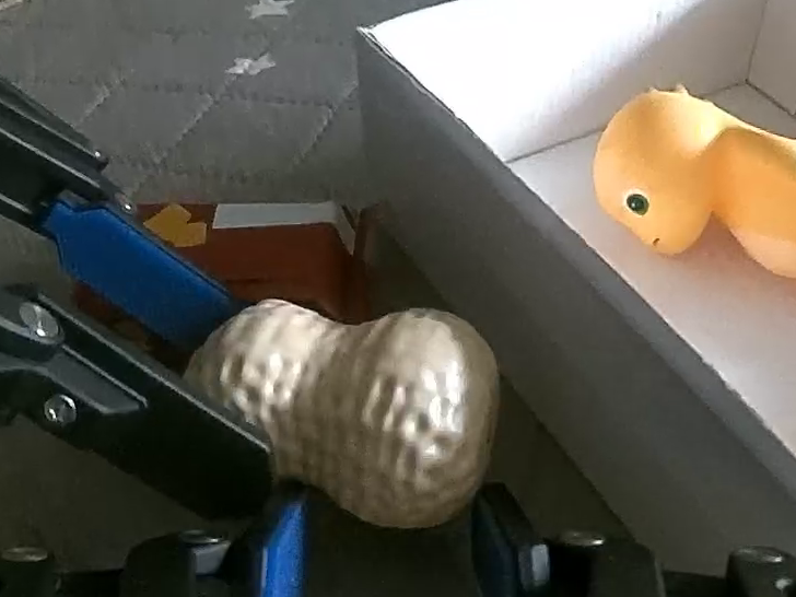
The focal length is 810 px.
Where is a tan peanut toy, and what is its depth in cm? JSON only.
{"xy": [356, 401], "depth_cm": 13.8}
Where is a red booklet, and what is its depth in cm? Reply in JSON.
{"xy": [269, 248], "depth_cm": 22.7}
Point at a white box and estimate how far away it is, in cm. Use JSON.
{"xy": [499, 161], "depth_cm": 17.7}
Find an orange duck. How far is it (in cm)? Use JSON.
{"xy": [750, 194], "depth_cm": 21.3}
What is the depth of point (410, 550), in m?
0.19
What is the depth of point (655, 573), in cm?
8.4
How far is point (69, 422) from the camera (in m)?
0.12
